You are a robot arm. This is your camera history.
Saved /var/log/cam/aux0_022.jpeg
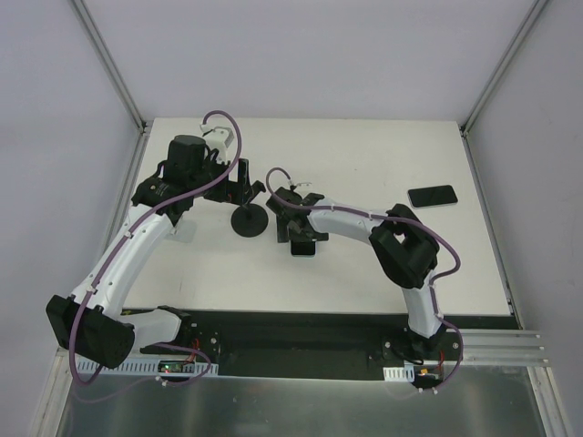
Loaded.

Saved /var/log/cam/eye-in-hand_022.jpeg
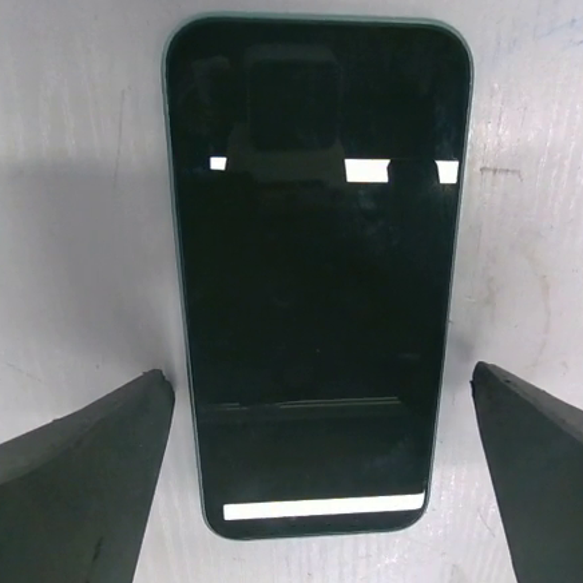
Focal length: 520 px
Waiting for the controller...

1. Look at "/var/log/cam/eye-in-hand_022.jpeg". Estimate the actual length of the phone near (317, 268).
15.1 cm.
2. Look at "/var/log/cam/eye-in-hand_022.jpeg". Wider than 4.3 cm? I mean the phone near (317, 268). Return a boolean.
True
